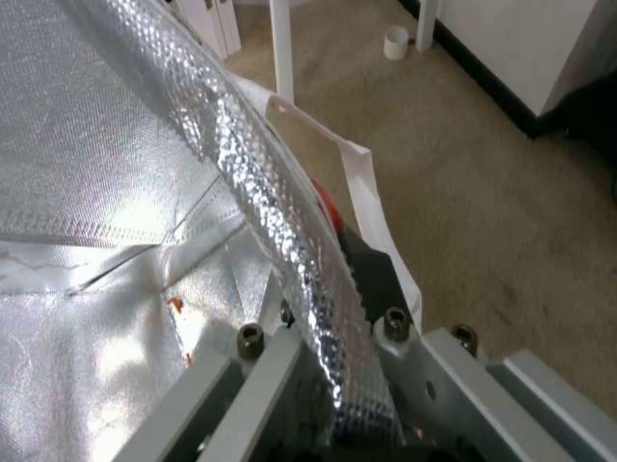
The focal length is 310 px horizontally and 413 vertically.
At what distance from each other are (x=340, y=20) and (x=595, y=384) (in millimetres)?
1140

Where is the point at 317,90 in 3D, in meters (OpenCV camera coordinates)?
(0.032, -0.362, 1.058)

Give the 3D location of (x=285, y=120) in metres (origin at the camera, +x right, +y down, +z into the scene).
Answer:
(-0.073, -0.264, 0.978)

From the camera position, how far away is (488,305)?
68.8cm

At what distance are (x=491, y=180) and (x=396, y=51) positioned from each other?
18.91 inches

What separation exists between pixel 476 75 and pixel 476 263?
53.1 centimetres

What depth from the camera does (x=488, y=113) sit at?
94.1cm

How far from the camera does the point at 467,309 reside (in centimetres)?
68.7

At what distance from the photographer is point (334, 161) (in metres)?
0.892

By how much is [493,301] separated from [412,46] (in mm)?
752

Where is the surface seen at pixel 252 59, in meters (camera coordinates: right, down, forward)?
(-0.210, -0.487, 1.162)

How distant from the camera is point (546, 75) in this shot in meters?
0.800

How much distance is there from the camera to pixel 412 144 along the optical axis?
91.7 centimetres

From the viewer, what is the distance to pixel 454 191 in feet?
2.725

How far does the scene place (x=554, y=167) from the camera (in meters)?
0.837

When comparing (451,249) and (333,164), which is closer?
(451,249)

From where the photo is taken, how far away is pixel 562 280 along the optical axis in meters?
0.701

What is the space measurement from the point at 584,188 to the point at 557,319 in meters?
0.320

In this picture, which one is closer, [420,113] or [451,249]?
[451,249]

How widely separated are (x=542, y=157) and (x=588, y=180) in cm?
11.1

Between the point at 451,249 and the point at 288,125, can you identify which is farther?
the point at 288,125
